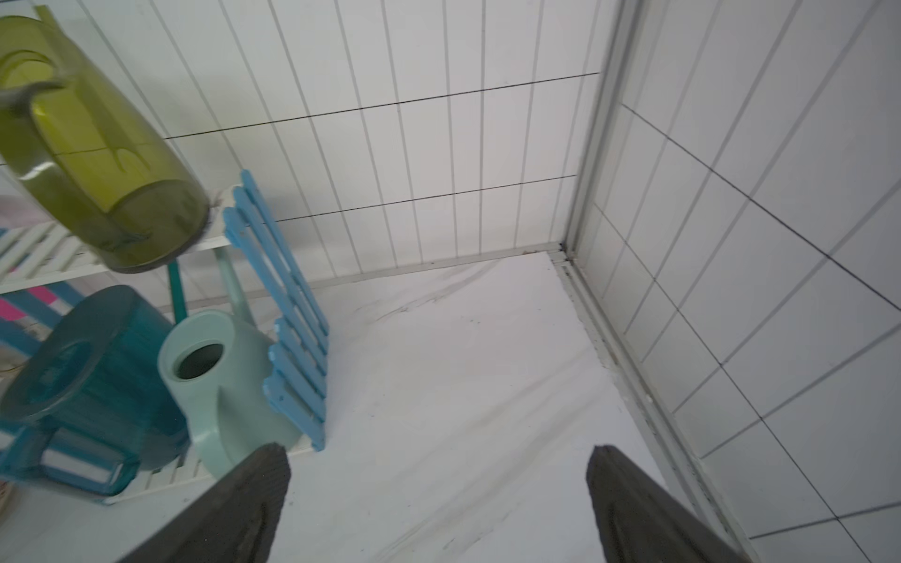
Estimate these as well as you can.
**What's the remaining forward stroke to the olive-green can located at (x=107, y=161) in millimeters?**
Around 203 mm.

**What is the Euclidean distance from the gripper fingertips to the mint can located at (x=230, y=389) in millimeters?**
Around 335 mm.

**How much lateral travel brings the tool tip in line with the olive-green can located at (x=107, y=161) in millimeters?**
Left: 272 mm.

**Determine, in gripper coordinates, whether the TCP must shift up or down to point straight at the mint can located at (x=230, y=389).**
Down.

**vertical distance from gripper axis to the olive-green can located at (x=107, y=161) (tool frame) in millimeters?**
Up: 56 mm.

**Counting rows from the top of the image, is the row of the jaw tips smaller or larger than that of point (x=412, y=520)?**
Smaller.

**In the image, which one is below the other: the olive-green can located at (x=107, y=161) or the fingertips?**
The fingertips.

